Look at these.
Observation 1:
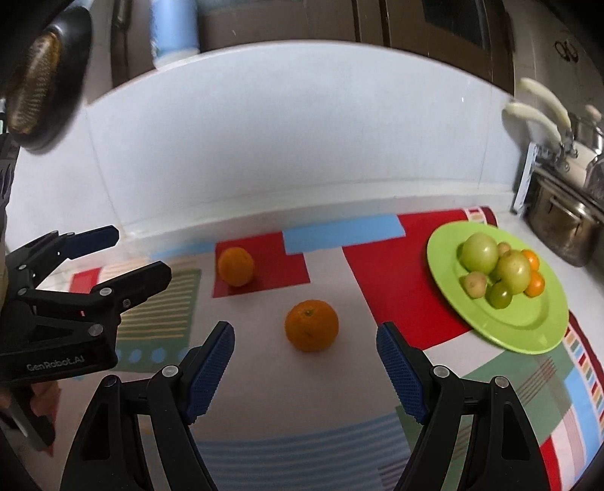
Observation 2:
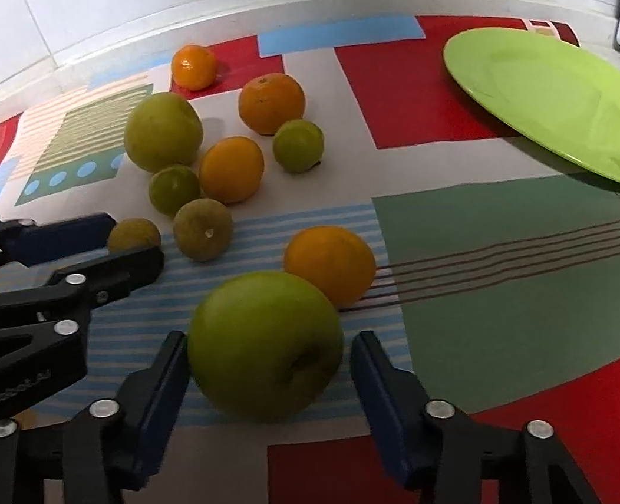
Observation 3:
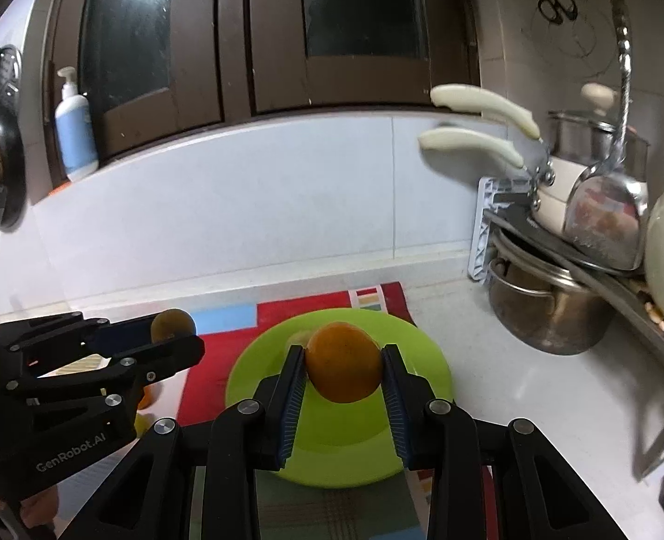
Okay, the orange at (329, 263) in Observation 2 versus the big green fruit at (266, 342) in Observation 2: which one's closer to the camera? big green fruit
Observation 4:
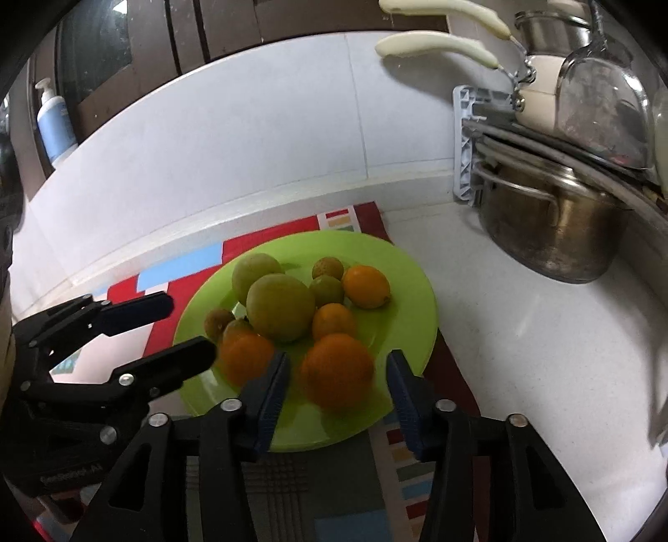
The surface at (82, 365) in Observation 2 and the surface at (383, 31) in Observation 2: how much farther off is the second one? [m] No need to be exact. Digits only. 0.20
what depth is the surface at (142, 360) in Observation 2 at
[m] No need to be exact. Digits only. 0.14
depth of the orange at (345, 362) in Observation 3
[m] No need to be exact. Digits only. 0.10
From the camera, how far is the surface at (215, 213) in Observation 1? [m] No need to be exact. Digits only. 0.28
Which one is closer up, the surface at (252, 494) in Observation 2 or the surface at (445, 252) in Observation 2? surface at (252, 494) in Observation 2
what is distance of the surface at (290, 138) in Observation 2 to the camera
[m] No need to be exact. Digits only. 0.18
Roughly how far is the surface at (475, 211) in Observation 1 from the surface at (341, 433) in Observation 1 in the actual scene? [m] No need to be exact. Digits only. 0.36
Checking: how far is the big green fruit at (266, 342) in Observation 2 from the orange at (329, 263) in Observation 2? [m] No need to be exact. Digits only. 0.04
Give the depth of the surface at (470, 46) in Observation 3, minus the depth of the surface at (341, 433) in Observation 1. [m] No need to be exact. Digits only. 0.19
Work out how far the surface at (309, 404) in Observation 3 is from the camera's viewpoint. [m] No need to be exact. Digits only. 0.26
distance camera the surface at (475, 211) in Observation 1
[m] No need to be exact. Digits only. 0.30
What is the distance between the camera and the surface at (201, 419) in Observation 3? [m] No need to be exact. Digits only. 0.24
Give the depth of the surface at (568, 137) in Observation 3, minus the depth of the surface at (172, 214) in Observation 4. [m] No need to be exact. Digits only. -0.08
